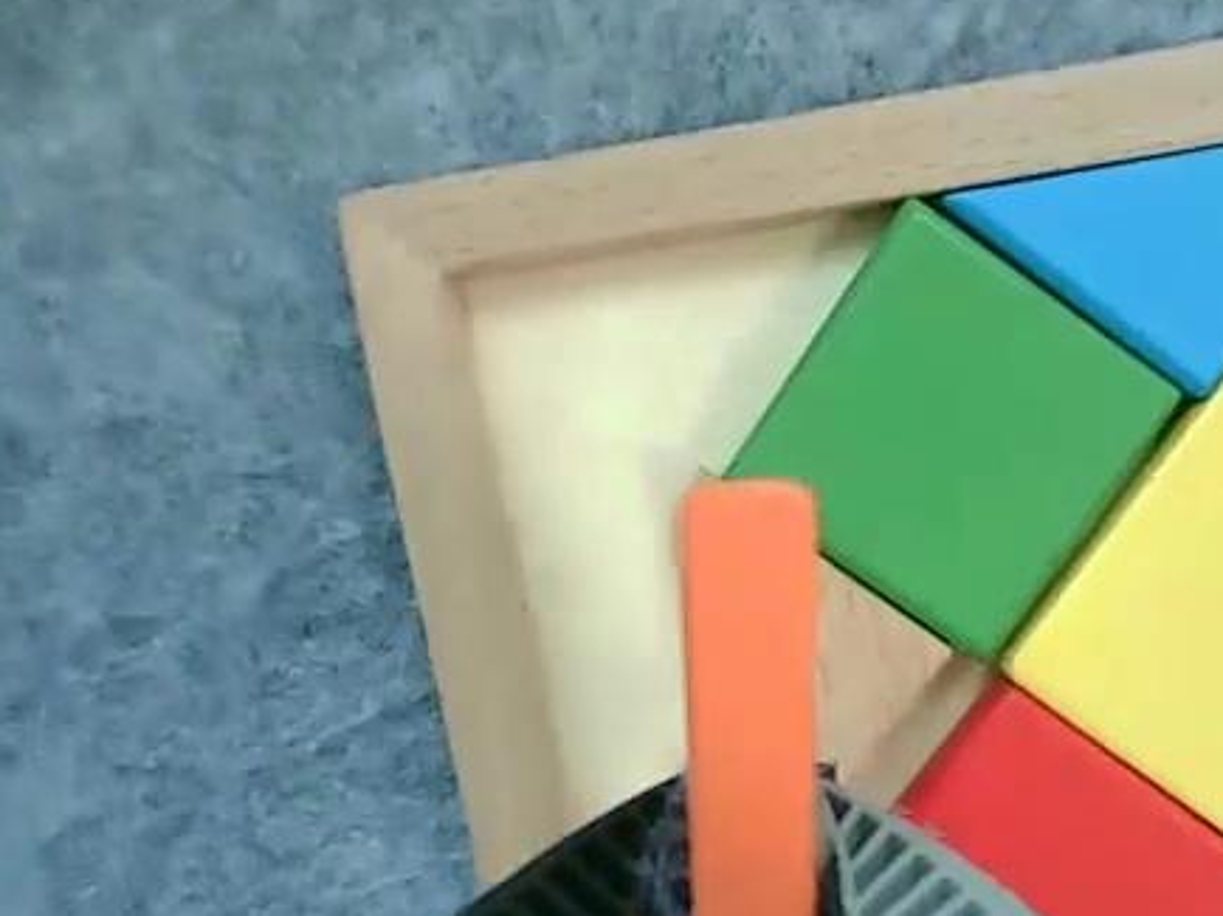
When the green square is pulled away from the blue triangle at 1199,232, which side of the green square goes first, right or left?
left
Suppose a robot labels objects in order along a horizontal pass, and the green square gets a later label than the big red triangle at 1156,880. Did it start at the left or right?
right
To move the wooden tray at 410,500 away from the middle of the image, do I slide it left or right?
left
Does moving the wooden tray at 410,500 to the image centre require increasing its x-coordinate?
yes
